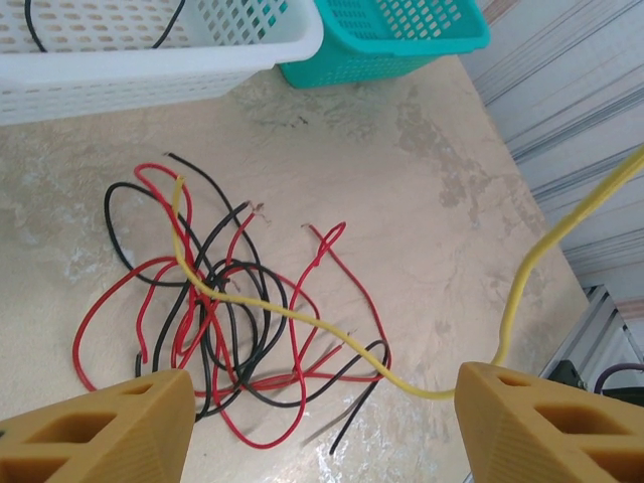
What translation, sideways and vertical only, points the jaws at the white basket seen at (99, 65)?
It needs 0.107 m to the left and 0.065 m up.
What depth would a depth sensor at the camera report for the teal basket seen at (365, 50)?
It's about 0.306 m away.
What up/down adjustment of the end effector, in its own frame, centers it on the teal basket seen at (365, 50)?
You need 0.070 m up.
0.2 m forward along the gripper axis — would that still leave it short of the white basket seen at (99, 65)?
no
How far should you strafe to line up with the teal basket seen at (365, 50)?
My estimate is 0.035 m to the right.
